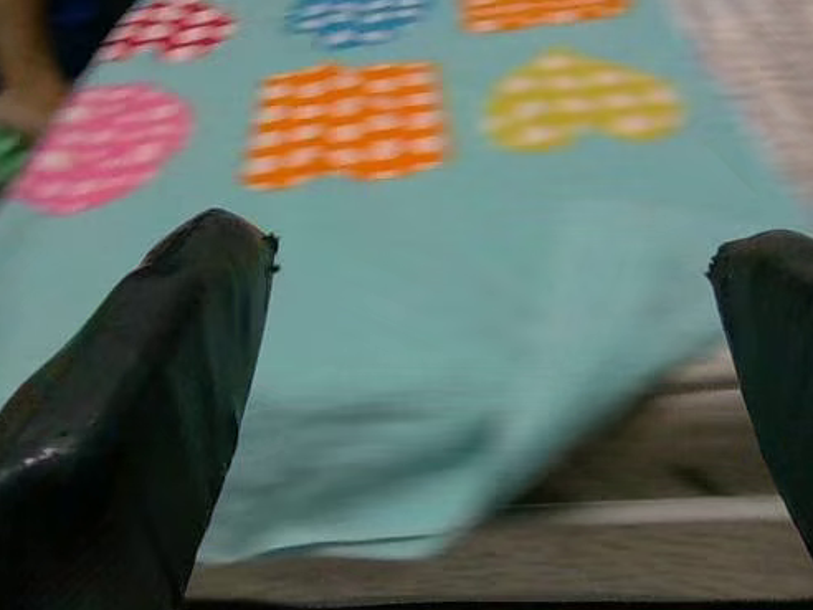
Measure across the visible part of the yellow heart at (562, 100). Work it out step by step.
Real span: about 12.6 cm
Edge pixels: (489, 100), (678, 100)
Span in pixels = 678 - 489 = 189 px
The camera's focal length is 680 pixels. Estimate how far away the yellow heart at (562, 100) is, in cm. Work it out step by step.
Distance = focal length * real span / span in pixels = 680 * 12.6 / 189 = 45.3 cm
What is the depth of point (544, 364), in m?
0.30
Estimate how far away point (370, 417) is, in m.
0.30
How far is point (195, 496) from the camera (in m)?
0.07
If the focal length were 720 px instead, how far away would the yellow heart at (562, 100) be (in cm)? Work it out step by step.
Distance = focal length * real span / span in pixels = 720 * 12.6 / 189 = 48.0 cm
